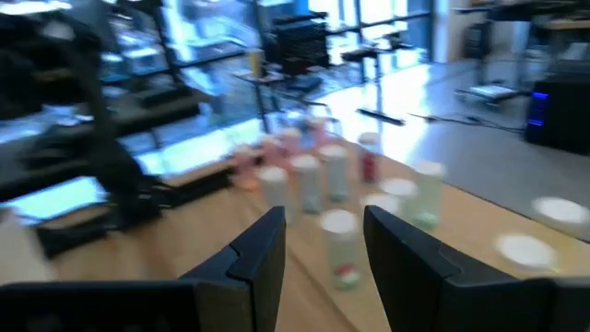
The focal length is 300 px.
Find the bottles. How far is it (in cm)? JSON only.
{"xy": [340, 244], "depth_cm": 21.7}
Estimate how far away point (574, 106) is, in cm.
202.7
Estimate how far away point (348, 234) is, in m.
0.21
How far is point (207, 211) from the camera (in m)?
0.65
